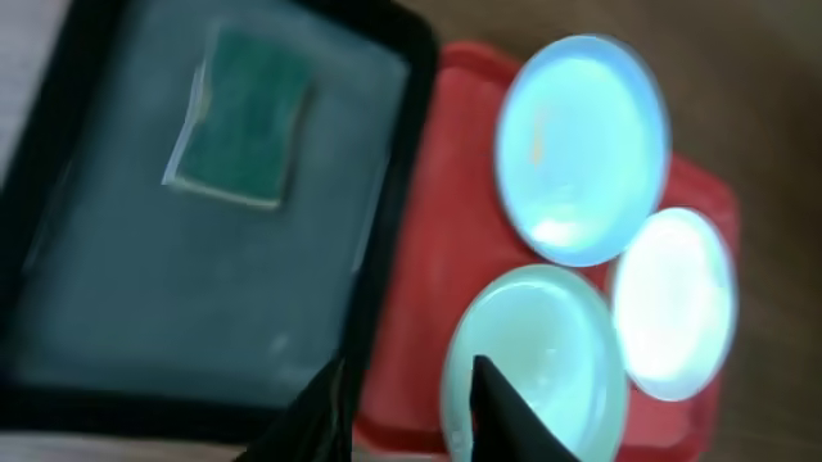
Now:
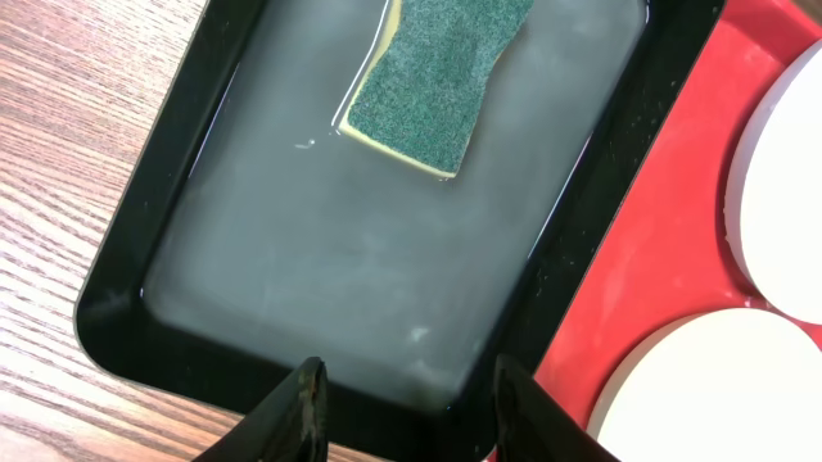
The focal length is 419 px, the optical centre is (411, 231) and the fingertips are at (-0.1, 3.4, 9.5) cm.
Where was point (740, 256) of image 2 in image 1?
[514, 214]
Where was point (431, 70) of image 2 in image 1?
[240, 130]
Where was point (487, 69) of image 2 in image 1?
[286, 124]
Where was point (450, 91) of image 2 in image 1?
[258, 143]
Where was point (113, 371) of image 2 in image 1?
out of view
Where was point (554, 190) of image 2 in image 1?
[364, 206]
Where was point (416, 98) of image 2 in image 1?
[232, 150]
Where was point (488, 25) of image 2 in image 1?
[277, 93]
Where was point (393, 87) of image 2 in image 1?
[211, 145]
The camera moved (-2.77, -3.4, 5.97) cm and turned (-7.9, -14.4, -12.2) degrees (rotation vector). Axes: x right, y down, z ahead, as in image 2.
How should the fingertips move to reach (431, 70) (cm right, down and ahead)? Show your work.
Same point in image 1: (240, 130)
Lens distortion: small
Corrected for the turn = (240, 130) rotated by (7.9, 14.4, 12.2) degrees = (378, 52)
Shift in x = 378 - 431 = -53 px
Pixels from centre = 378 - 411 = -33 px
Depth = (focal length · move right - pixels from centre · move ahead) / shift = (419 · (-2.77) - (-33) · 5.97) / (-53) = (-1160.63 - (-197.01)) / (-53) = -963.62 / (-53) = 18.2 cm
Right of the camera = (x - centre x) · depth / focal length = (431 - 411) · 18.2 / 419 = 0.9 cm
Down from the camera = (y - centre y) · depth / focal length = (70 - 231) · 18.2 / 419 = -7.0 cm
Offset = (right, down, depth) - fingertips = (0.9, -7.0, 18.2) - (-0.1, 3.4, 9.5) = (1.0, -10.4, 8.7) cm
Between the fingers? no
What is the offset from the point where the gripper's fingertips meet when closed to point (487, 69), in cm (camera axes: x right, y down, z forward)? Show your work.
Same point in image 1: (286, 124)
Lens distortion: small
Corrected for the turn = (286, 124) rotated by (7.9, 14.4, 12.2) degrees = (422, 51)
Shift in x = 422 - 487 = -65 px
Pixels from centre = 422 - 411 = 11 px
Depth = (focal length · move right - pixels from centre · move ahead) / shift = (419 · (-2.77) - 11 · 5.97) / (-65) = (-1160.63 - 65.67) / (-65) = -1226.3 / (-65) = 18.9 cm
Right of the camera = (x - centre x) · depth / focal length = (487 - 411) · 18.9 / 419 = 3.4 cm
Down from the camera = (y - centre y) · depth / focal length = (69 - 231) · 18.9 / 419 = -7.3 cm
Offset = (right, down, depth) - fingertips = (3.4, -7.3, 18.9) - (-0.1, 3.4, 9.5) = (3.5, -10.7, 9.4) cm
Between the fingers? no
